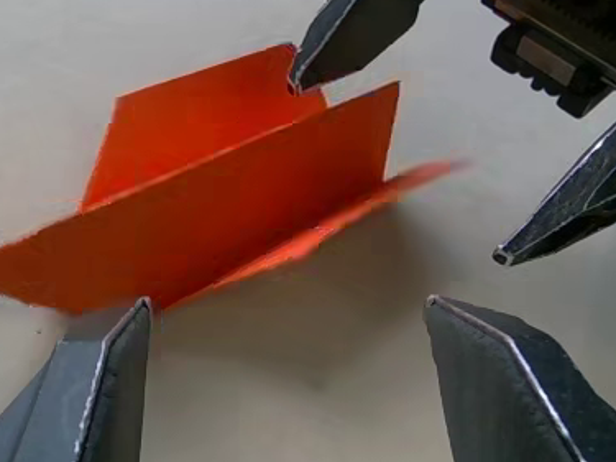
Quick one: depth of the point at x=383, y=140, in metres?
0.195 metres
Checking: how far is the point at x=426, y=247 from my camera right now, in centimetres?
21.2 centimetres
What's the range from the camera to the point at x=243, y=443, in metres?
0.151 metres
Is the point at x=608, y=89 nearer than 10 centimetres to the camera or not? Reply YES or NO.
NO
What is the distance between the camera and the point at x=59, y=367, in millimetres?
69 millimetres
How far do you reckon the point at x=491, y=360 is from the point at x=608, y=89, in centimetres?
13.8 centimetres
